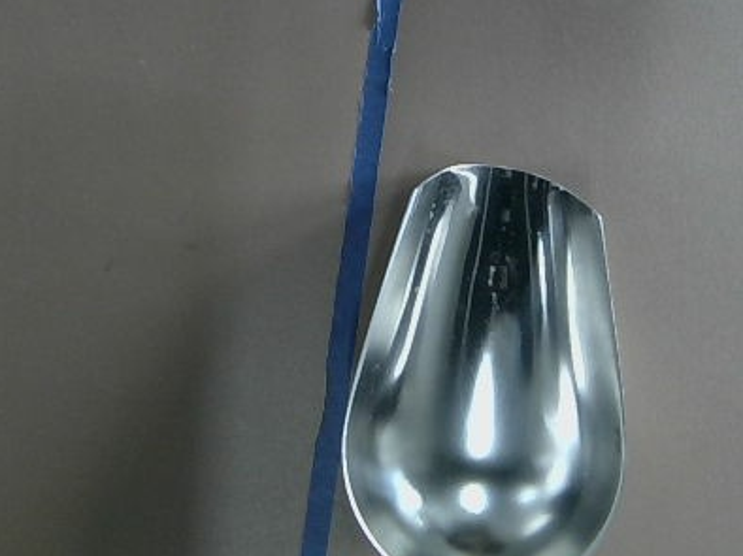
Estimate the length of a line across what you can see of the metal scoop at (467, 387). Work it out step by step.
Real span ~ 9.8 cm
Opposite edges: (359, 362), (623, 425)
Span in the image = sqrt((623 - 359)**2 + (425 - 362)**2) = 271 px
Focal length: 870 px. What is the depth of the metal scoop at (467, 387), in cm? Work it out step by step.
Depth = focal length * real span / span in the image = 870 * 9.8 / 271 = 31.5 cm
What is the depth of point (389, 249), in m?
0.334
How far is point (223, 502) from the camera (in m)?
0.336
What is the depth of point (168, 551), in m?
0.336
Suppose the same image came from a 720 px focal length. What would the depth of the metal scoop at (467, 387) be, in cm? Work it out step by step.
Depth = focal length * real span / span in the image = 720 * 9.8 / 271 = 26.0 cm
